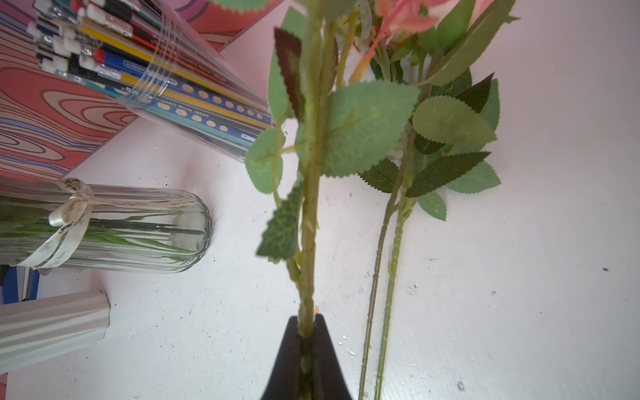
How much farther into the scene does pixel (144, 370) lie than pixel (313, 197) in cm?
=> 24.9 cm
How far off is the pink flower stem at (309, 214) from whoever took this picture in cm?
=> 7.8 cm
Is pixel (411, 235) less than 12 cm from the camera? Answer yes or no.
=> no
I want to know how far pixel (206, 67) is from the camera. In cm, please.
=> 19.7 cm
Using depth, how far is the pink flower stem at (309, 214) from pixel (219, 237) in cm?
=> 26.1 cm
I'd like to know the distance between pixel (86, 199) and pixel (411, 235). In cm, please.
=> 29.3 cm
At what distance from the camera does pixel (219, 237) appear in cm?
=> 30.4 cm
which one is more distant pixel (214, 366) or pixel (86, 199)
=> pixel (214, 366)
